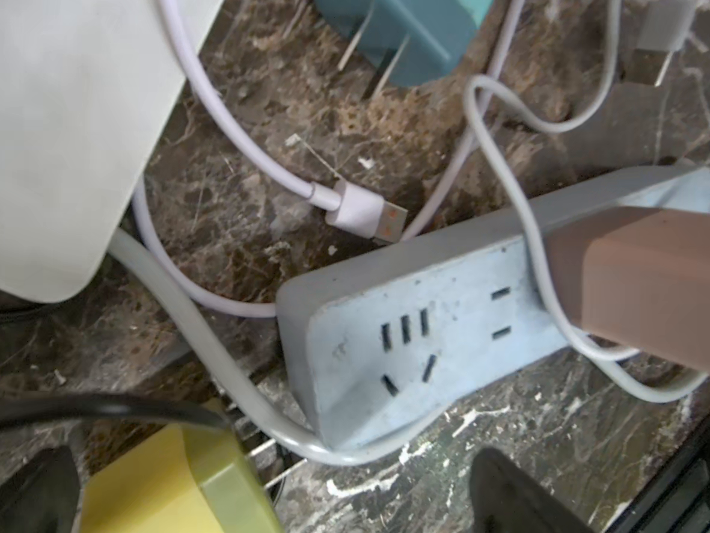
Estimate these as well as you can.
Looking through the camera, the point at (303, 345) is about 10.5 centimetres away.
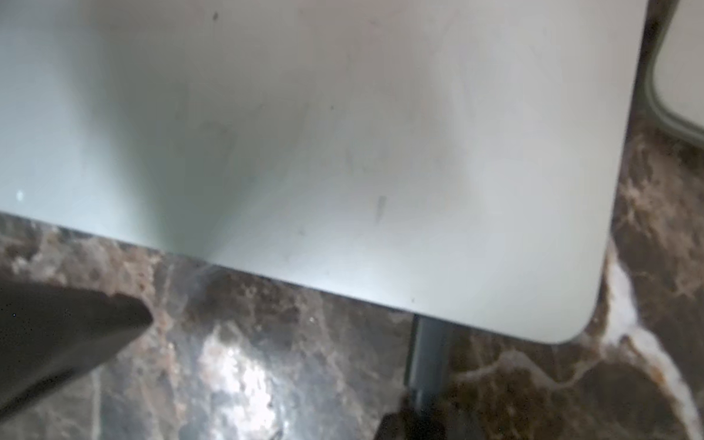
Looking through the camera, the point at (322, 372) is about 10.5 centimetres away.
